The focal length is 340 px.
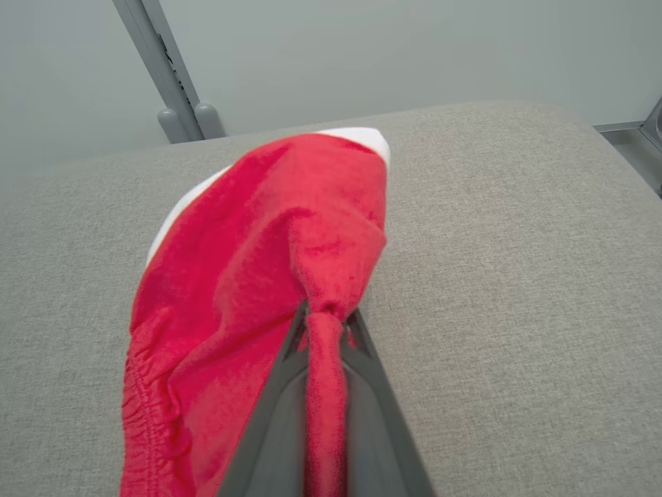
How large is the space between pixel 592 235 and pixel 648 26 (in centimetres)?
61.7

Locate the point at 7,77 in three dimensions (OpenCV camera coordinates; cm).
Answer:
(-53.7, -28.5, 54.9)

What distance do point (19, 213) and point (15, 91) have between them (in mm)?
445

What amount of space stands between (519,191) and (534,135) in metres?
0.082

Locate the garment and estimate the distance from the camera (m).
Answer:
(252, 276), 0.110 m

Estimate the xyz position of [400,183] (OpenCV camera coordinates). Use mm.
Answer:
(56, -52, 279)

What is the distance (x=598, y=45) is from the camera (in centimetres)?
60.5

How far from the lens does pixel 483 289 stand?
0.212 m

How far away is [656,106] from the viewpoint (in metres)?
0.695

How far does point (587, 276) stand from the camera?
21.4 centimetres

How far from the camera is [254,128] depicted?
0.670 meters

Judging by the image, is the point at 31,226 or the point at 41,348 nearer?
the point at 41,348

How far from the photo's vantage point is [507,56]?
612mm

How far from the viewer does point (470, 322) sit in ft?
0.651

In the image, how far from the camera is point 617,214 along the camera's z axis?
0.807ft

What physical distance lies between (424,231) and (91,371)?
0.766 feet

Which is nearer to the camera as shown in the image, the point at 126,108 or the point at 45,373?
the point at 45,373

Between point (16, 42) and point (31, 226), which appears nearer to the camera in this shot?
point (31, 226)
